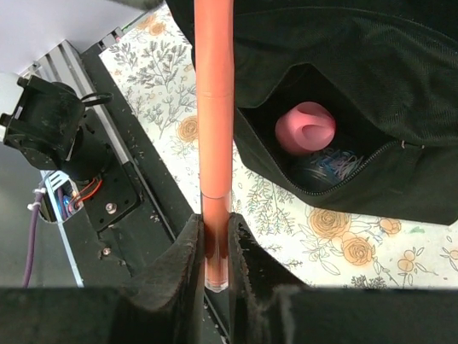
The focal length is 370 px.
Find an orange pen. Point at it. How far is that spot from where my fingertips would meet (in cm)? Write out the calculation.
Where the fingertips would meet: pixel (216, 222), depth ≈ 14.9 cm
Orange pen: pixel (216, 178), depth ≈ 12.5 cm
Forward = object depth - fingertip depth = 12.5 - 14.9 = -2.4 cm
Right of the fingertips ≈ 0.0 cm
Down from the fingertips ≈ -1.8 cm
Distance = √(forward² + right² + down²) = √((-2.4)² + 0.0² + (-1.8)²) = 3.0 cm
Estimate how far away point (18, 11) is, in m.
0.62
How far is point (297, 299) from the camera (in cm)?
3.3
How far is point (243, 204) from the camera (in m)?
0.42
